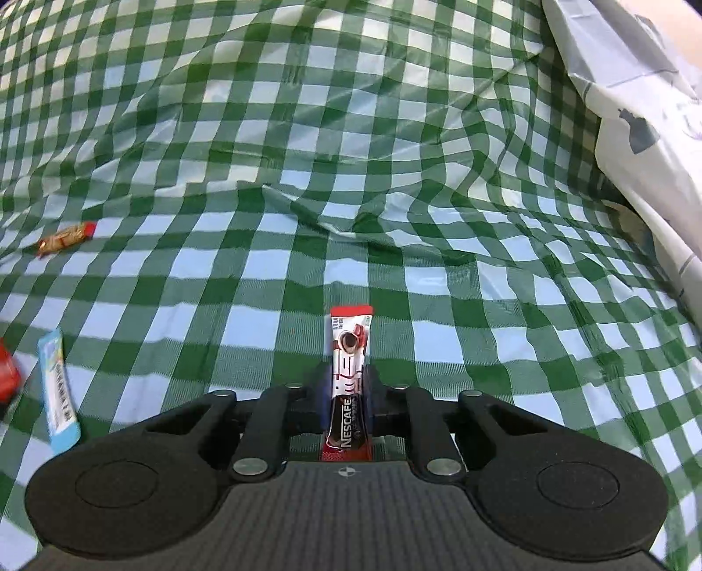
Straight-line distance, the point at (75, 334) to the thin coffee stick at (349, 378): 0.19 meters.
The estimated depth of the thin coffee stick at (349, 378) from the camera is 0.12 meters.
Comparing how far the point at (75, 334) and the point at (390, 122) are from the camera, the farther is the point at (390, 122).
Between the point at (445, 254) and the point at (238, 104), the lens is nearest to the point at (445, 254).
